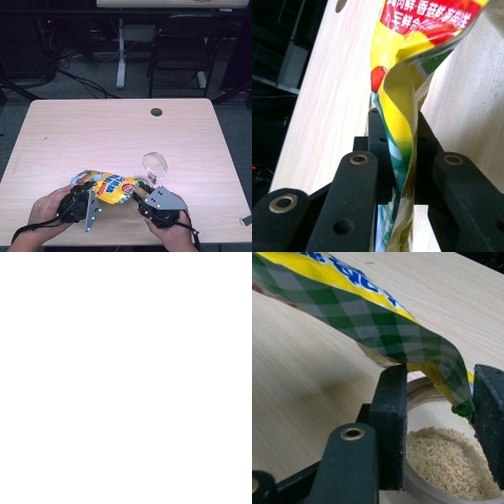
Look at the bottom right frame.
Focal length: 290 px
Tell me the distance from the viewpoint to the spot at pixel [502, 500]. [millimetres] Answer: ~104mm
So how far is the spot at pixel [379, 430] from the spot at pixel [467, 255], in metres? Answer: ~1.835m
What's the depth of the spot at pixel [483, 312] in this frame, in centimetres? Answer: ~41.1cm
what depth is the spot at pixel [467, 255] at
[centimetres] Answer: ~166.0cm
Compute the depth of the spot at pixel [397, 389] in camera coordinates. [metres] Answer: ~0.087m
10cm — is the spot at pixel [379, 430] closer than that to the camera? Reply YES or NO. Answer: YES
